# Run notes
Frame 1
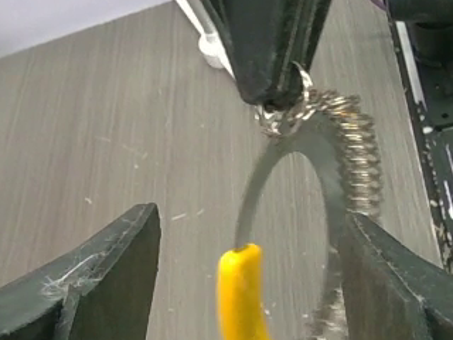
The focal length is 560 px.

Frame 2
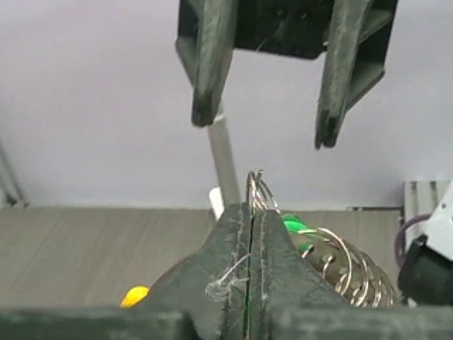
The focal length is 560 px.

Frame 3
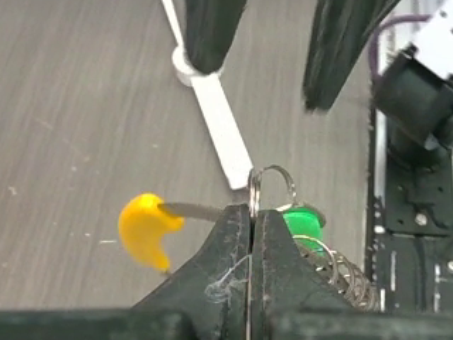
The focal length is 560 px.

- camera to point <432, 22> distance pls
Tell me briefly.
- About 17.8 inches.
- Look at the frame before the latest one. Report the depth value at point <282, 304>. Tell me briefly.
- Its depth is about 3.3 inches.
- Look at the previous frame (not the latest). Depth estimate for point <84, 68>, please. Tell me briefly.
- Approximately 34.8 inches.
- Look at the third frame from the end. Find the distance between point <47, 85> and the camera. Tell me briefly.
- Its depth is about 33.5 inches.
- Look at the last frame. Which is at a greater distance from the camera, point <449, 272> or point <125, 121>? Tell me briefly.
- Point <125, 121> is farther.
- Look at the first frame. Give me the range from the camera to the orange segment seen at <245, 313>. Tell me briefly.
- It's roughly 6.3 inches from the lens.
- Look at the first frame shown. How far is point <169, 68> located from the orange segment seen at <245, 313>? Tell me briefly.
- approx 24.8 inches
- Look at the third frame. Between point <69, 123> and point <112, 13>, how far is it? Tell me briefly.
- 7.1 inches or so.
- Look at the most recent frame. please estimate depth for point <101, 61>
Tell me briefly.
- It's roughly 28.1 inches from the lens.
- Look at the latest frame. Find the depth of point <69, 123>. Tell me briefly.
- About 26.5 inches.
